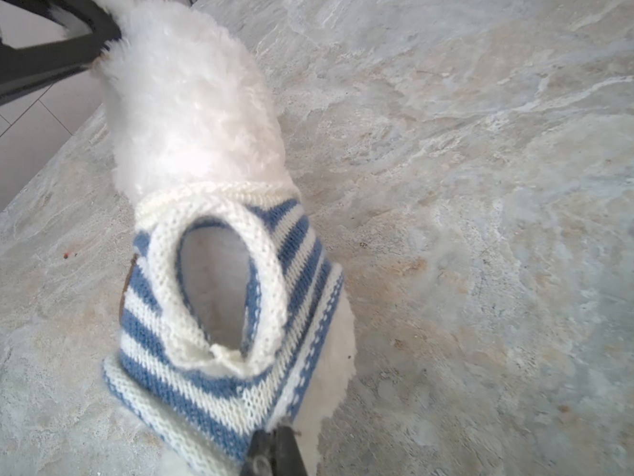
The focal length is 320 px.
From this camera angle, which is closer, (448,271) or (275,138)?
(275,138)

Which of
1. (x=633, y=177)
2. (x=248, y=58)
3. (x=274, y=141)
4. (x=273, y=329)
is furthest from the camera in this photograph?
(x=633, y=177)

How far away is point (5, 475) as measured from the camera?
227mm

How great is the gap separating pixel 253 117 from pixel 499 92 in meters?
0.292

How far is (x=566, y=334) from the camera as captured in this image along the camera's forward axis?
0.753 ft

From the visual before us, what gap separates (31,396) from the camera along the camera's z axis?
0.261m

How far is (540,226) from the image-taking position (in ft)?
0.889

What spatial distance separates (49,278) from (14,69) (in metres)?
0.306

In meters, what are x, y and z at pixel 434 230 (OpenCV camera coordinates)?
(0.093, -0.004, 0.285)

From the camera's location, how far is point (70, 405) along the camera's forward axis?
25.1cm

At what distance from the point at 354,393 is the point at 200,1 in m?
0.720

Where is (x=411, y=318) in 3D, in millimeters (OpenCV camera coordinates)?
(67, 57, 248)

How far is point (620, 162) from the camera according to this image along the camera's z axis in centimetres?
28.9

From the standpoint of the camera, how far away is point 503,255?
10.39 inches

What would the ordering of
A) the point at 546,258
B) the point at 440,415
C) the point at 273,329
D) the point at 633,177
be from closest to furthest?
1. the point at 273,329
2. the point at 440,415
3. the point at 546,258
4. the point at 633,177

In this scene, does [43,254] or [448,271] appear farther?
[43,254]

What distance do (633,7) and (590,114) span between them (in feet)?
0.453

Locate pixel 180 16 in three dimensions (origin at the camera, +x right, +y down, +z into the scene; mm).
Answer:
(-74, -110, 172)

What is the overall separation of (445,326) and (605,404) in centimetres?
8.7

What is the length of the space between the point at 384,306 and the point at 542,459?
0.118 metres

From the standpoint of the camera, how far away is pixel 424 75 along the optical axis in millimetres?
387

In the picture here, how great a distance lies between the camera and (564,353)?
0.224 m

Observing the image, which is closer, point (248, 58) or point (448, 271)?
point (248, 58)
